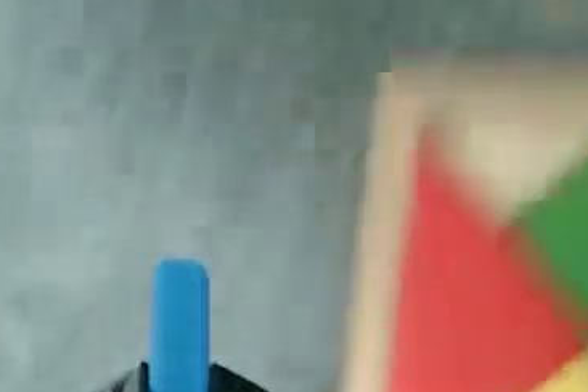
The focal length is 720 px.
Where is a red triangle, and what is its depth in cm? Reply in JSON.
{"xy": [485, 331], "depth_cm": 18.2}
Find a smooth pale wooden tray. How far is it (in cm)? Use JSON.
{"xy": [521, 119], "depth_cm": 16.9}
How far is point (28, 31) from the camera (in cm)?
17.1
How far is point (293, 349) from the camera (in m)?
0.197
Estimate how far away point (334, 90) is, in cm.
17.2
